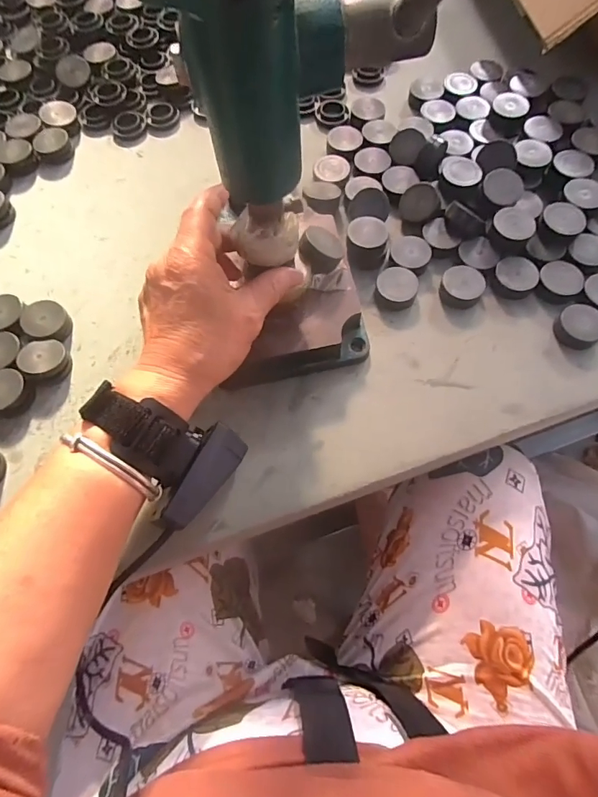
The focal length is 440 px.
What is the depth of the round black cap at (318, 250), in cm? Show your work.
Opposite edges: (316, 225), (316, 274)
True size ≈ 3.6 cm
Apparent size = 274 − 225 = 49 px
Depth = focal length × true size / apparent size = 440 × 3.6 / 49 = 32.3 cm
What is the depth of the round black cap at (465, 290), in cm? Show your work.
Opposite edges: (439, 287), (486, 287)
True size ≈ 3.7 cm
Apparent size = 486 − 439 = 47 px
Depth = focal length × true size / apparent size = 440 × 3.7 / 47 = 34.6 cm
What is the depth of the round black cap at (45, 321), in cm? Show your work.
Opposite edges: (19, 322), (72, 322)
True size ≈ 4.2 cm
Apparent size = 72 − 19 = 53 px
Depth = focal length × true size / apparent size = 440 × 4.2 / 53 = 34.9 cm
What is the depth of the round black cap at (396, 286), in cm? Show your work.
Opposite edges: (374, 288), (418, 288)
True size ≈ 3.5 cm
Apparent size = 418 − 374 = 44 px
Depth = focal length × true size / apparent size = 440 × 3.5 / 44 = 35.0 cm
